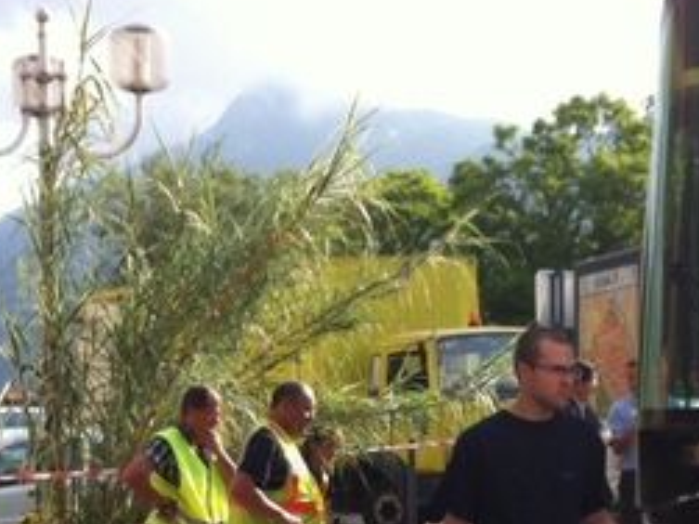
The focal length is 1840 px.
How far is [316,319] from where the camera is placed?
12.7 m

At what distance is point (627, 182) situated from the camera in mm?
47634

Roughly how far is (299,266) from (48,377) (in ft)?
5.97

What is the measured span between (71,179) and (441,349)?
639 cm

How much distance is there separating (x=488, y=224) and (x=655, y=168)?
41666 millimetres

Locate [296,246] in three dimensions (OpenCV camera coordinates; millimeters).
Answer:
(-352, -101, 12428)

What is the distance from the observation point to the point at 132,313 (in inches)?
470

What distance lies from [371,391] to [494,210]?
35271 millimetres

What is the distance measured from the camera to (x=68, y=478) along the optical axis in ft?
38.0

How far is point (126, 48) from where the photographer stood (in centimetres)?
1309

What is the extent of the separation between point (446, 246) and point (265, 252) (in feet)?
6.91

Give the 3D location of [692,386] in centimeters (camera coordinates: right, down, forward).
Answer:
(127, 46, 675)

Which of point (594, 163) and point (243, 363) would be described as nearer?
point (243, 363)

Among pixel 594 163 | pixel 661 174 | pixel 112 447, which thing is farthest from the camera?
pixel 594 163

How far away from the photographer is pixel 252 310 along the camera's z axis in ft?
40.3

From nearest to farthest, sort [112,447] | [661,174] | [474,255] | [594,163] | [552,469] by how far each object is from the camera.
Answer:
[552,469], [661,174], [112,447], [474,255], [594,163]

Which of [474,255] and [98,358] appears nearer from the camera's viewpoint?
[98,358]

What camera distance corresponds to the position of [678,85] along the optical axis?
6934 mm

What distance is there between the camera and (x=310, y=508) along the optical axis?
9.29m

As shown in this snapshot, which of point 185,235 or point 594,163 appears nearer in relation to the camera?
point 185,235

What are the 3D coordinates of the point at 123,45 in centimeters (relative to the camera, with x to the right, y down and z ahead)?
(-157, -150, 1308)

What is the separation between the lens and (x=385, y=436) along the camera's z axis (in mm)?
13748

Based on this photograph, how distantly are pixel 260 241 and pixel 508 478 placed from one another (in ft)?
21.5
